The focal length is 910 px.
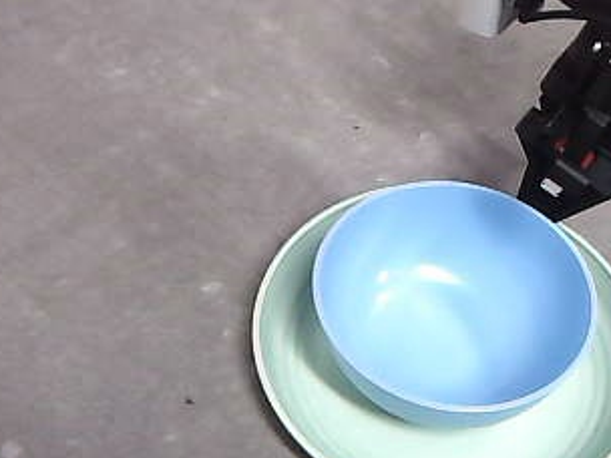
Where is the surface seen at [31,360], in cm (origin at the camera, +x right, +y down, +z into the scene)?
(-13.1, 6.4, 46.0)

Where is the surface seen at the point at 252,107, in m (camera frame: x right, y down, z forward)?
(-0.031, -0.074, 0.579)

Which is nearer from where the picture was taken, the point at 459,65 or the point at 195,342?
the point at 195,342

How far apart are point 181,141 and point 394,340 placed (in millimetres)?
184

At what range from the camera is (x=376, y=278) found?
1.548 feet

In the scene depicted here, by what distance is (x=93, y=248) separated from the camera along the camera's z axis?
505 mm

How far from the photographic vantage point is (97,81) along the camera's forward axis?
58.7 centimetres

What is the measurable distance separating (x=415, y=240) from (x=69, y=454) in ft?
0.642

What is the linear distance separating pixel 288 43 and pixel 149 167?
138mm

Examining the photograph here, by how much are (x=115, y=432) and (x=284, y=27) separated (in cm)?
30.9

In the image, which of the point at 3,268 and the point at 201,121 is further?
the point at 201,121

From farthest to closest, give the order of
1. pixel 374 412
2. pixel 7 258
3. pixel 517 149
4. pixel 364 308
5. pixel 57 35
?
pixel 57 35 → pixel 517 149 → pixel 7 258 → pixel 364 308 → pixel 374 412

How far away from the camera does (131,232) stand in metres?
0.513

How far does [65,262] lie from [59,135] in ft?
0.303

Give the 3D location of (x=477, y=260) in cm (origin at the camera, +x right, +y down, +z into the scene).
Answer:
(9.0, 1.6, 47.3)

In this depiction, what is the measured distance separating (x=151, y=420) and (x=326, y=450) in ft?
0.280

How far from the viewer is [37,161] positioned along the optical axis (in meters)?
0.543

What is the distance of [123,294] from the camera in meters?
0.487

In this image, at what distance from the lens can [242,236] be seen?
51.4cm

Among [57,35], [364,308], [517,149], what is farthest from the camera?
[57,35]

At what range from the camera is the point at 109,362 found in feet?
1.509

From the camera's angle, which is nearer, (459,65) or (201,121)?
(201,121)

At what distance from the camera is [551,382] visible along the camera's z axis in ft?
1.333
